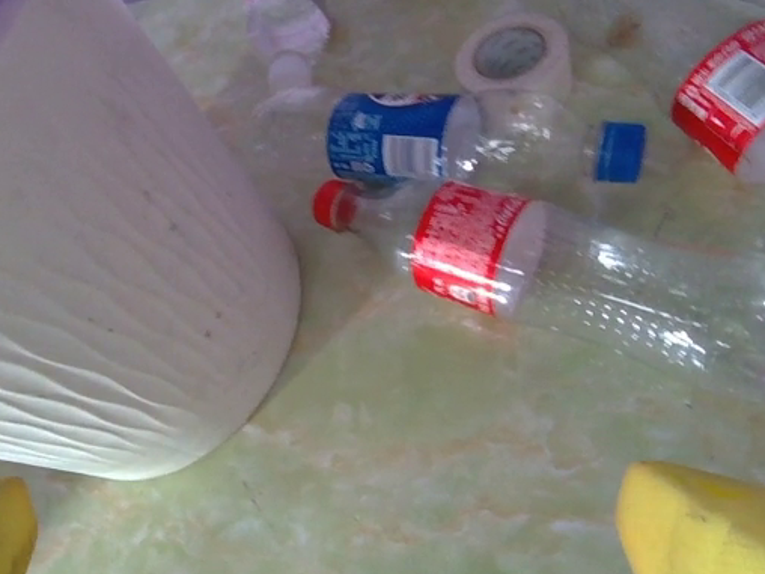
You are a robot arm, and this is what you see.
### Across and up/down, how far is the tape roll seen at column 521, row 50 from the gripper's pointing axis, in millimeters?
125 millimeters to the right; 44 millimeters up.

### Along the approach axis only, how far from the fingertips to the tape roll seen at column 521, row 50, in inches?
12.2 inches.

